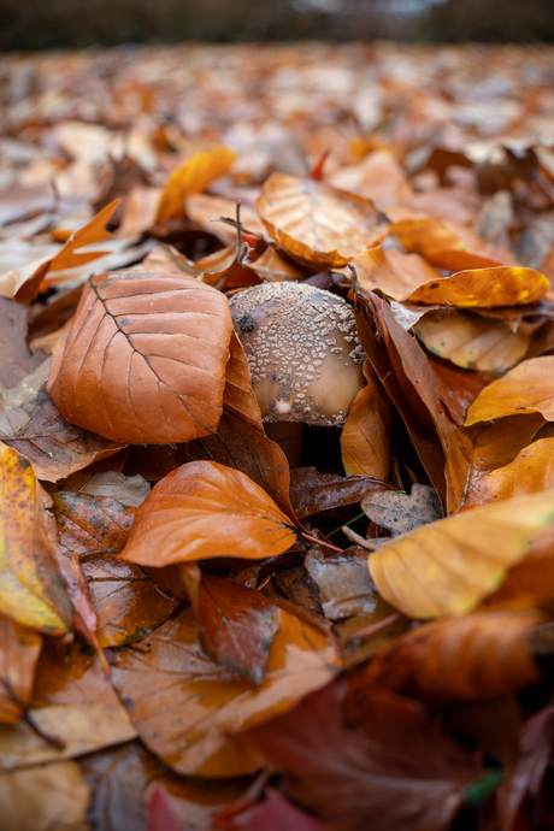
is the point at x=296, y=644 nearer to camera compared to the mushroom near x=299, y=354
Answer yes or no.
Yes.
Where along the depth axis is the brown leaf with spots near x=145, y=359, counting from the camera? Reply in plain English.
The distance from the camera to the brown leaf with spots near x=145, y=359 is 24.0 centimetres.
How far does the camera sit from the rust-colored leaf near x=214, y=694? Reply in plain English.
The rust-colored leaf near x=214, y=694 is at a depth of 19.9 centimetres.
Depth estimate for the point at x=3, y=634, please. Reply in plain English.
From where the picture was taken, the point at x=3, y=634 is about 19.5 centimetres away.
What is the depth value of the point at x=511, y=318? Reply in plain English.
The point at x=511, y=318 lies at roughly 30.0 centimetres from the camera.
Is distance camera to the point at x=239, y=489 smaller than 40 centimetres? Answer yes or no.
Yes.
